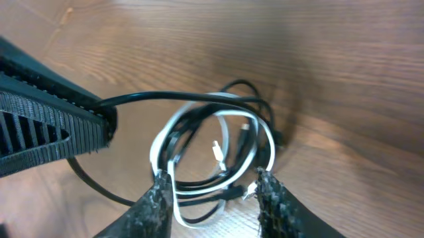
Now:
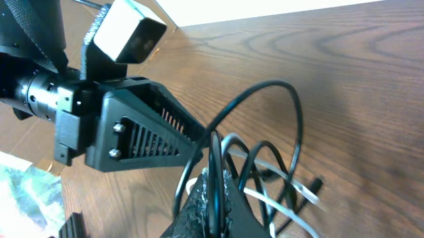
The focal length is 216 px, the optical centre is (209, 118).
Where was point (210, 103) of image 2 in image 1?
[138, 64]
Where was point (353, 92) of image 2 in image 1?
[291, 24]
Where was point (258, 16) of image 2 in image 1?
out of view
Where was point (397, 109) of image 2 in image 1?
[336, 36]
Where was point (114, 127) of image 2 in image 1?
out of view
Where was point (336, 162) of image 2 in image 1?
[281, 105]
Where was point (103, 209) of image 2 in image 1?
[29, 212]
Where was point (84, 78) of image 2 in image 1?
out of view
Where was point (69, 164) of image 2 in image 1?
out of view
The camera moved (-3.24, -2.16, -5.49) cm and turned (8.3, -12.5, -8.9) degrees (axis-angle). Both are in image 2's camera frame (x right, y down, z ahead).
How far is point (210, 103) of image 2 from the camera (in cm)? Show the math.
Same point in image 1: (138, 64)
Lens distortion: small
Without the rotation = (138, 64) rotated by (-8.3, 12.5, 8.9) degrees = (195, 92)
Parallax in x = 195 - 210 = -15 px
Pixels from centre = 195 - 209 = -14 px
Depth = (focal length × move right - pixels from centre × move ahead) / parallax = (216 × (-3.24) - (-14) × (-5.49)) / (-15) = (-699.84 - 76.86) / (-15) = -776.7 / (-15) = 51.8 cm
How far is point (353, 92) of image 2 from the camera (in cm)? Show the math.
Same point in image 1: (291, 24)
Lens distortion: small
Without the rotation = (291, 24) rotated by (-8.3, 12.5, 8.9) degrees = (358, 69)
Parallax in y = 69 - 92 = -23 px
Pixels from centre = 69 - 118 = -49 px
Depth = (focal length × move down - pixels from centre × move ahead) / parallax = (216 × (-2.16) - (-49) × (-5.49)) / (-23) = (-466.56 - 269.01) / (-23) = -735.57 / (-23) = 32.0 cm
